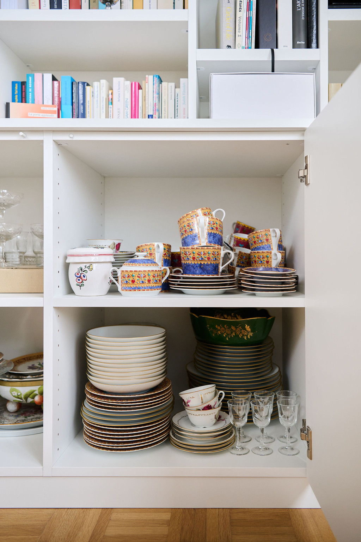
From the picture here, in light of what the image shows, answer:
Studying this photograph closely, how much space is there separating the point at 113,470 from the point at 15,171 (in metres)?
1.02

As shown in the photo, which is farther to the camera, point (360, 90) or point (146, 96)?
point (146, 96)

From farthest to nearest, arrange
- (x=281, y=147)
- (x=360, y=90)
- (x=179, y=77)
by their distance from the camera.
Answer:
(x=179, y=77) > (x=281, y=147) > (x=360, y=90)

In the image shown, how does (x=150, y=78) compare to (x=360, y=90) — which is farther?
(x=150, y=78)

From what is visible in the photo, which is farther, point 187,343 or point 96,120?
point 187,343

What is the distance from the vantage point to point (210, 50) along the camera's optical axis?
993 mm

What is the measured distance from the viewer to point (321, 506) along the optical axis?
0.74 metres

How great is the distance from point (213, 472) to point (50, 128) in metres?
0.97

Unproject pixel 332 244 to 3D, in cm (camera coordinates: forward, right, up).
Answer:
(68, 29, 5)

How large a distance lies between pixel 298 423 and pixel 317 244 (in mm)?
568

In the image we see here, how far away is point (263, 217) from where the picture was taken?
52.4 inches

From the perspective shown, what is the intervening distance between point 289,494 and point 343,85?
95 centimetres

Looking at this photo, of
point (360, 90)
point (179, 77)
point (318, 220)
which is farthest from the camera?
point (179, 77)

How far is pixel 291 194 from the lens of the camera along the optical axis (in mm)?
1146

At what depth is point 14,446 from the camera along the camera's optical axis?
1.02 metres

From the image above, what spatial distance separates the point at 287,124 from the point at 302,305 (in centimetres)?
46

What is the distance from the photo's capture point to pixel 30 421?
44.2 inches

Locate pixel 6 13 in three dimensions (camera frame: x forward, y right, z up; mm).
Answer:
(1014, -500, 741)

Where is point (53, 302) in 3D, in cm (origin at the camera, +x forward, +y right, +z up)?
(91, -33, -8)

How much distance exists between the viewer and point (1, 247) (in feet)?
3.61

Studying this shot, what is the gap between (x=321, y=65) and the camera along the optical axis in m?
0.98

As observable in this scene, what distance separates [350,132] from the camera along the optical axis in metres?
0.59

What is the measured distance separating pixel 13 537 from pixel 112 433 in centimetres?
31
